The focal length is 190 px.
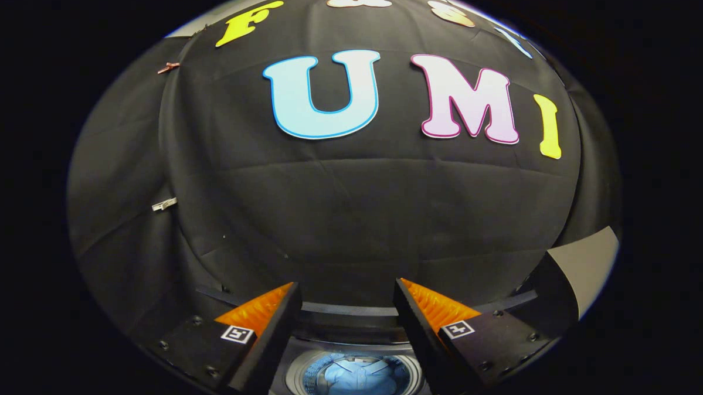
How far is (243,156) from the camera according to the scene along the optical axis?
0.49m

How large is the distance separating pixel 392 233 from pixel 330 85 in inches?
20.01

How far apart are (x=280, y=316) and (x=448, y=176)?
20.88 inches

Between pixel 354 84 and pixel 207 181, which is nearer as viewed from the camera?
pixel 354 84

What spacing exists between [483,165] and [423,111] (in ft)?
0.82

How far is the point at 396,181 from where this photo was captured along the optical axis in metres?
0.50

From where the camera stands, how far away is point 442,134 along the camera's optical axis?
45.0cm

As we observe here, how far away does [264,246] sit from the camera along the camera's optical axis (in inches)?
23.52

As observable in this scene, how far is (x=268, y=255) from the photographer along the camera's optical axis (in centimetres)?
61.0

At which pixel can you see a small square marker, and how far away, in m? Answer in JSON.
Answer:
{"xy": [238, 333], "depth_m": 0.058}

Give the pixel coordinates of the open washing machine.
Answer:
(354, 378)

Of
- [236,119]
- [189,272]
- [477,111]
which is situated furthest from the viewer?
[189,272]

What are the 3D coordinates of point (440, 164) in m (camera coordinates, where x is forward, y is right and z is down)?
(0.480, 0.241, -0.107)

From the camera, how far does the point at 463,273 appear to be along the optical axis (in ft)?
1.95

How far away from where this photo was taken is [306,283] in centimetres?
65.0

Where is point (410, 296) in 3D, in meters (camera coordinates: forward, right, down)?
(0.117, 0.043, 0.082)

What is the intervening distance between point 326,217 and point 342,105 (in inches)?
14.11

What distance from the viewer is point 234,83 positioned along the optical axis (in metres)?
0.41

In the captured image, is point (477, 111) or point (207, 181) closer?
point (477, 111)

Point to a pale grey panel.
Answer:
(591, 264)
